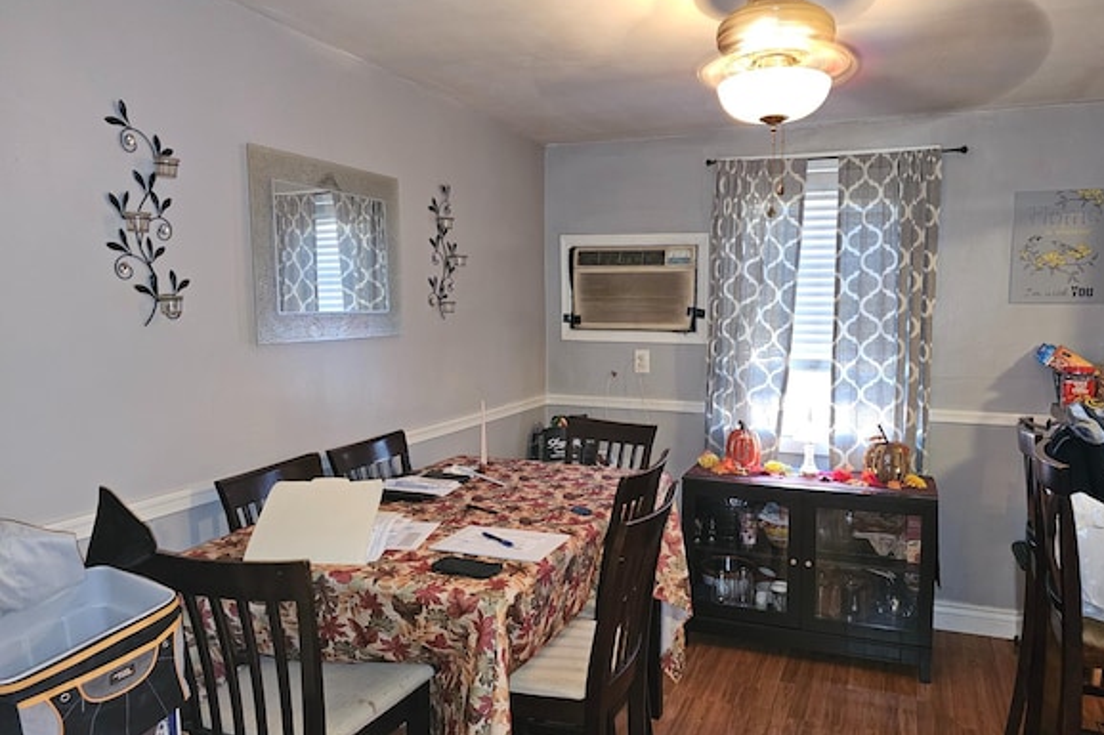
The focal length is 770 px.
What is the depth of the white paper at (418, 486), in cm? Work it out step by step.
Opposite edges: (383, 482), (458, 489)
True size ≈ 24.5 cm
Size in pixels = √((458 − 383)² + (489 − 482)²) = 75 px
Distance from the camera = focal length × true size ÷ size in pixels = 770 × 24.5 ÷ 75 = 251.5 cm
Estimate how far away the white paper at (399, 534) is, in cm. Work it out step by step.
Opposite edges: (373, 528), (437, 528)
True size ≈ 16.9 cm
Size in pixels = 437 − 373 = 64 px
Distance from the camera = focal length × true size ÷ size in pixels = 770 × 16.9 ÷ 64 = 203.3 cm
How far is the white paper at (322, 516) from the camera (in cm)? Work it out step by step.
Opposite edges: (258, 519), (376, 524)
True size ≈ 29.1 cm
Size in pixels = √((376 − 258)² + (524 − 519)²) = 118 px
Distance from the camera = focal length × true size ÷ size in pixels = 770 × 29.1 ÷ 118 = 189.9 cm
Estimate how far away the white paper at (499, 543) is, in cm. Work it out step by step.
Opposite edges: (431, 548), (568, 536)
True size ≈ 35.2 cm
Size in pixels = √((568 − 431)² + (548 − 536)²) = 138 px
Distance from the camera = focal length × true size ÷ size in pixels = 770 × 35.2 ÷ 138 = 196.4 cm
